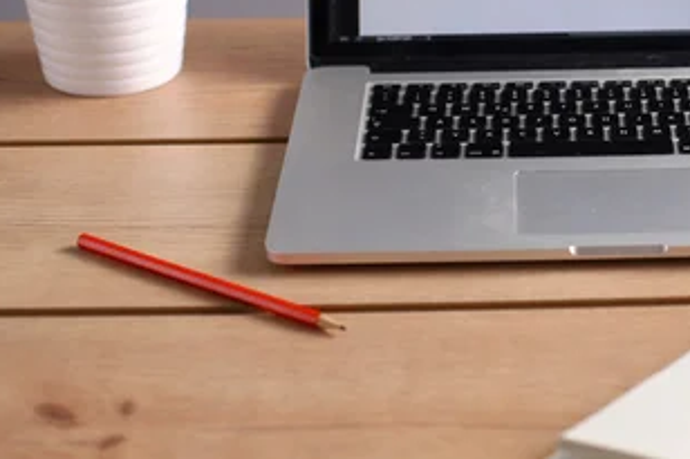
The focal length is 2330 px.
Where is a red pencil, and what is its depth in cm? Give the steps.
Pixel: (207, 283)
Opposite edges: (79, 238), (343, 328)
Size in the image = sqrt((343 - 79)^2 + (328 - 238)^2) = 279 px
Real size ≈ 14.2 cm
Depth = focal length * real size / size in the image = 2330 * 14.2 / 279 = 118.6 cm
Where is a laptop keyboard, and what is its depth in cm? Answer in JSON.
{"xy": [601, 117], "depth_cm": 136.8}
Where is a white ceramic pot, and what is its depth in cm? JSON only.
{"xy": [108, 12], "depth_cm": 138.3}
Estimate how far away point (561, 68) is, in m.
1.43
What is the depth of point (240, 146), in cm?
136.4
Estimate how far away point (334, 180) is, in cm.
129.7
